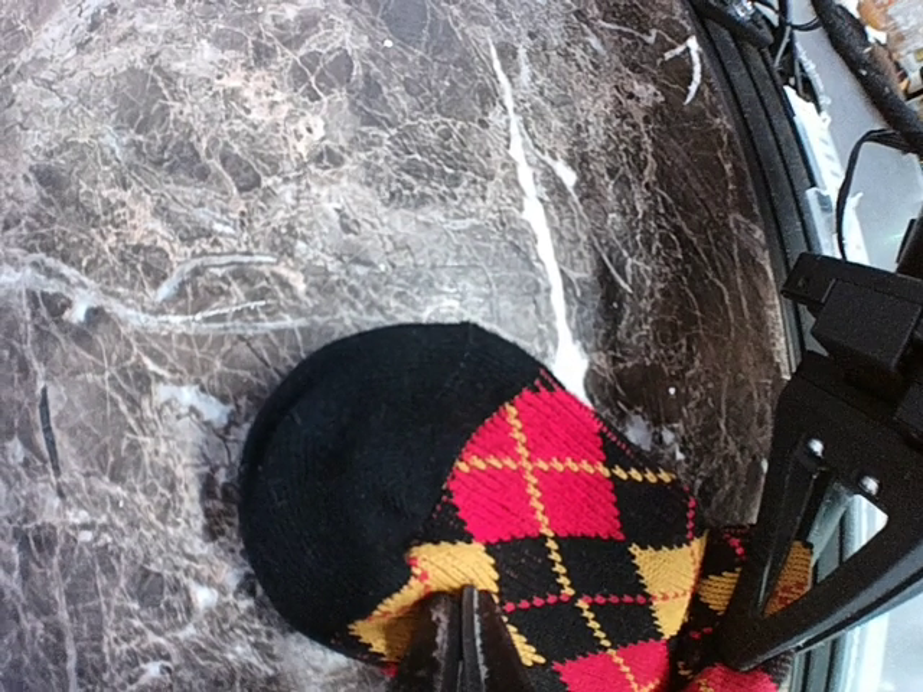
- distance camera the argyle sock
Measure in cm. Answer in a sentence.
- Measured from the camera, the argyle sock is 9.3 cm away.
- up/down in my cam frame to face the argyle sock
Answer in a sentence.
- Aiming the end effector at the argyle sock requires, in the camera image, a move up.
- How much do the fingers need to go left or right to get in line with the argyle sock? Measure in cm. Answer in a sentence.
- With respect to the gripper tips, the lateral displacement of the argyle sock is 0.8 cm to the left.
